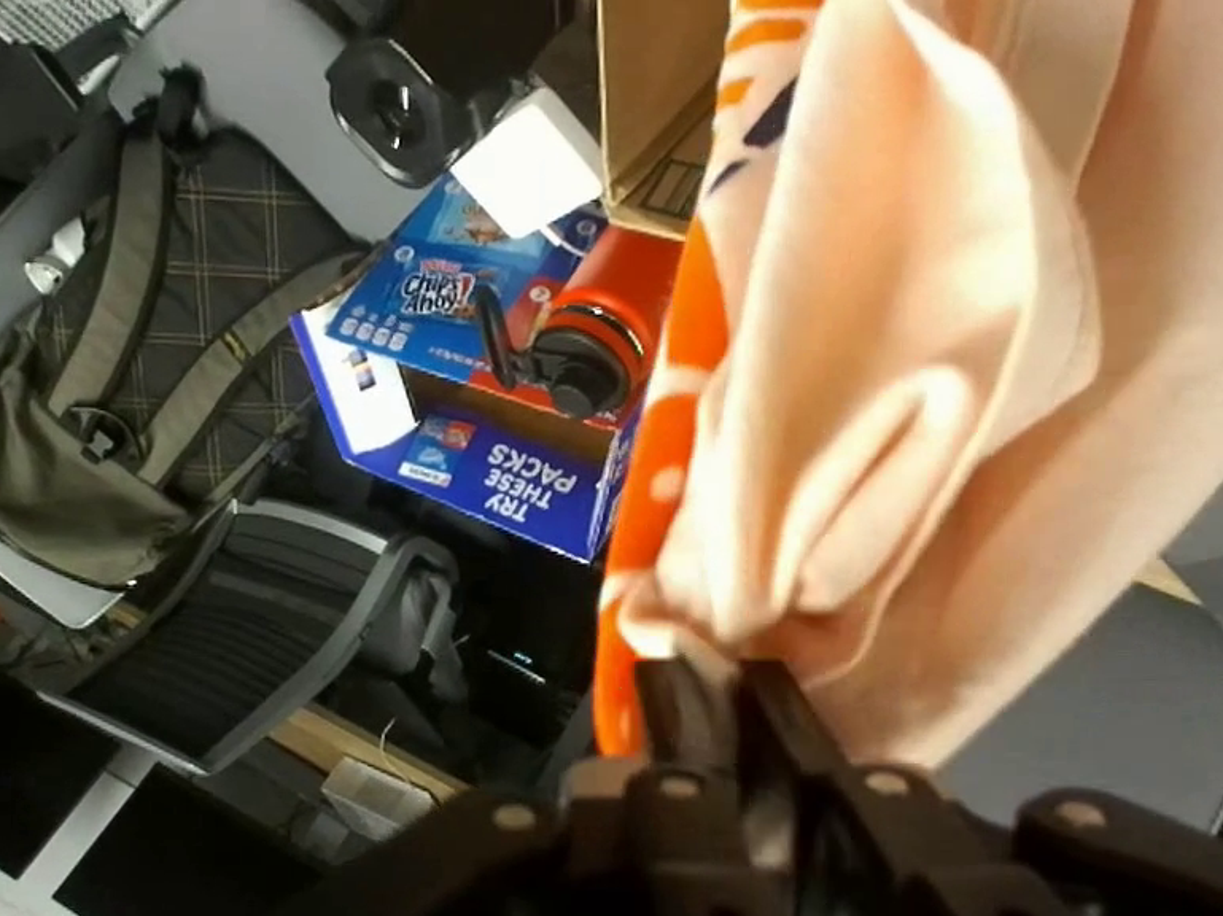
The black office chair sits 2362 millimeters from the camera.
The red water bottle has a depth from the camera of 712 millimeters.
